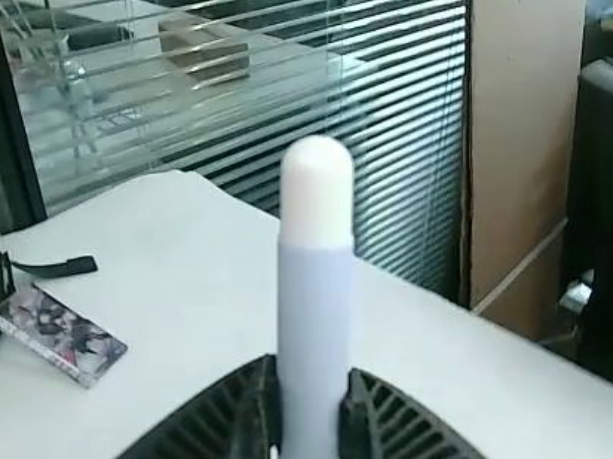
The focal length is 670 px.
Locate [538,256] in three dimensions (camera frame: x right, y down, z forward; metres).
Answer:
(0.489, 0.056, 1.391)

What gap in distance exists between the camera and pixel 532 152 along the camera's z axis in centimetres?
125.2

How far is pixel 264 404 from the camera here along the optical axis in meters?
0.122

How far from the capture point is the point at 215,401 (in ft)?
0.386

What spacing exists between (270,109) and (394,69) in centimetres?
25.4

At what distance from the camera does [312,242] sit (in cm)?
12.2

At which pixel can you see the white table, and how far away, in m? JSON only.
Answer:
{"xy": [180, 256], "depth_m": 0.647}

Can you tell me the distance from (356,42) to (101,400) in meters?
0.673

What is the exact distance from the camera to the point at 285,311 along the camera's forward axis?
128mm

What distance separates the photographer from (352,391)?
0.131 meters

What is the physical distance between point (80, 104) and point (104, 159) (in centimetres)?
6.7

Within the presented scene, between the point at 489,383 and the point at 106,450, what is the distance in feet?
0.915

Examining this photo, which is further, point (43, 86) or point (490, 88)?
point (490, 88)

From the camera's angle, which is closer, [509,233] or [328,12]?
[328,12]

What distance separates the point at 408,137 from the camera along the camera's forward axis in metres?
1.153

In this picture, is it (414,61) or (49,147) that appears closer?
(49,147)

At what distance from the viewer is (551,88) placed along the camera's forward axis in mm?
1237

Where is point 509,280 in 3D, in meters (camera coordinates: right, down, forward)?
(0.412, 0.102, 1.331)
